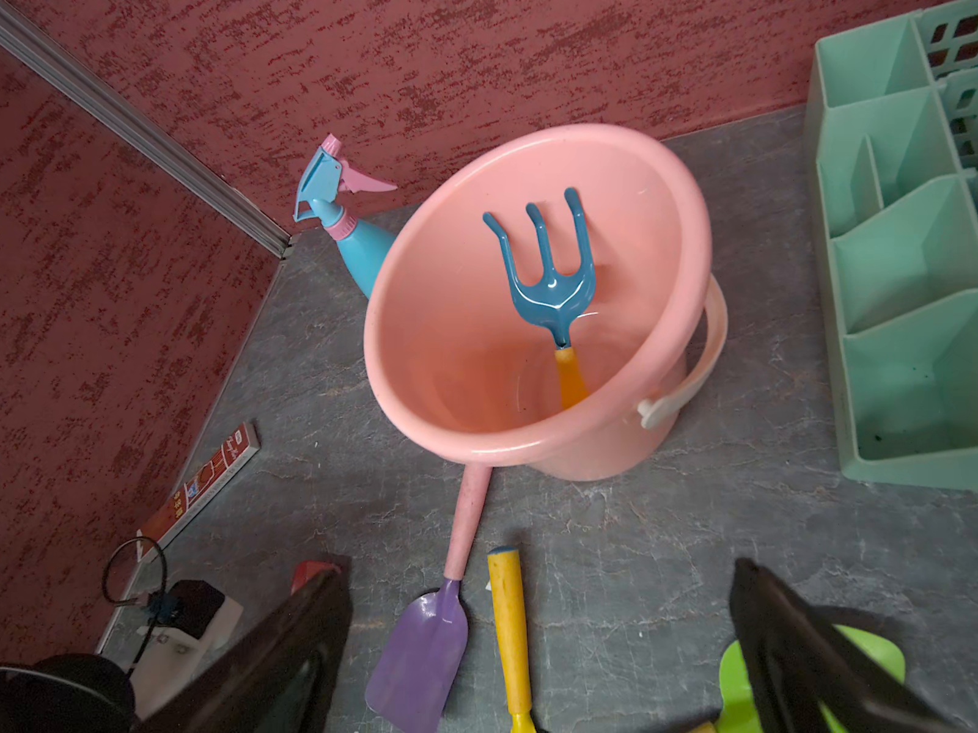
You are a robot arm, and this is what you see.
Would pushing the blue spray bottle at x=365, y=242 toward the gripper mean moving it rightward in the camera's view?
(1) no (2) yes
2
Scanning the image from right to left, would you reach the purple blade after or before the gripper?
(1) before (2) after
2
